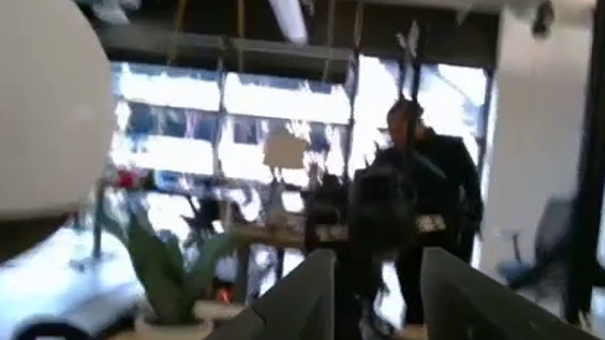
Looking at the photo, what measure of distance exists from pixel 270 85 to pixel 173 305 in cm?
402.7

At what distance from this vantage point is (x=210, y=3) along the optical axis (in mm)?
4692

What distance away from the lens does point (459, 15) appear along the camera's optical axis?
435.4cm

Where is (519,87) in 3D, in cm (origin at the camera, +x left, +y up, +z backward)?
(-191.3, 73.0, -406.4)

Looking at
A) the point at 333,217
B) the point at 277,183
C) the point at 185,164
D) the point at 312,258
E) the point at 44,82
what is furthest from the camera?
the point at 185,164

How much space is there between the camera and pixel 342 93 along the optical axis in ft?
14.548

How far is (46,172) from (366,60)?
4342 mm

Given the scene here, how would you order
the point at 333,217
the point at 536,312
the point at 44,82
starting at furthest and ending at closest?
the point at 333,217
the point at 44,82
the point at 536,312

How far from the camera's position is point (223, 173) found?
4458 mm

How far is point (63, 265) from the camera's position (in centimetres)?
426.2

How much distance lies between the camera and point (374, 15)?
4499 millimetres

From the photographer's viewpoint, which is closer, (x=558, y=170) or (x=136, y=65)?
(x=558, y=170)

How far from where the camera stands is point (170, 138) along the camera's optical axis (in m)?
4.556

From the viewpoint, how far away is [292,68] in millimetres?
4560

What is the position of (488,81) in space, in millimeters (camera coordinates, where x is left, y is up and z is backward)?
(-1693, 805, -4217)

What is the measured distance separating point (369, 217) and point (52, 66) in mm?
412

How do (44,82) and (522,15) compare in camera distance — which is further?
(522,15)

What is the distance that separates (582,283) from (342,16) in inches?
163.26

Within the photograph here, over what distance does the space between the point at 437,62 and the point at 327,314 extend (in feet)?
14.953

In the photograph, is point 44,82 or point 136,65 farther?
point 136,65

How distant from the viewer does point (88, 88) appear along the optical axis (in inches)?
11.64

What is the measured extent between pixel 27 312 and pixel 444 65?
378.8 cm

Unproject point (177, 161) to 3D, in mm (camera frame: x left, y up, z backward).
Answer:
(1143, 70, -4508)
